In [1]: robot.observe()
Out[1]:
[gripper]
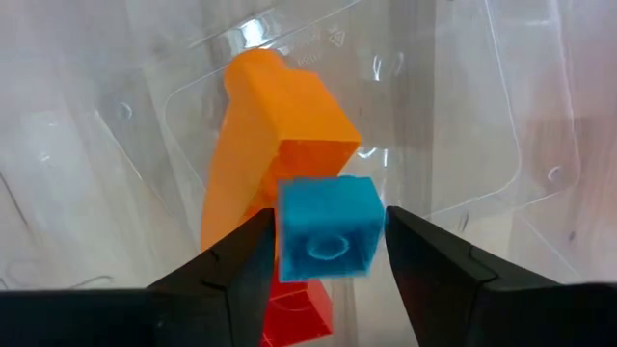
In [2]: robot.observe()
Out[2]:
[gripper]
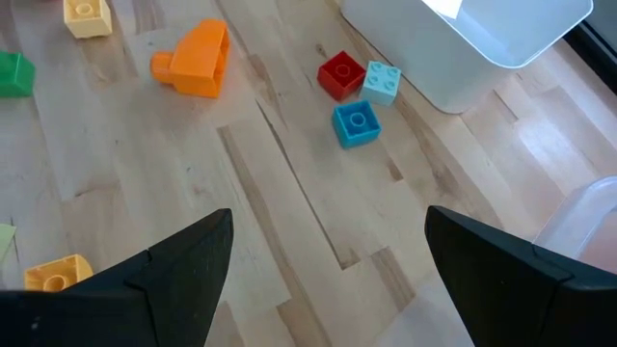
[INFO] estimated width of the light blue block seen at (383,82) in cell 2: 3 centimeters
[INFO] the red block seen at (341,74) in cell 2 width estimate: 4 centimeters
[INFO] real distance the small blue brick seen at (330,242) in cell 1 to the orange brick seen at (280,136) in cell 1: 3 centimeters
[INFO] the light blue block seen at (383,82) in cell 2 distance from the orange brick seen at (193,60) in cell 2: 17 centimeters
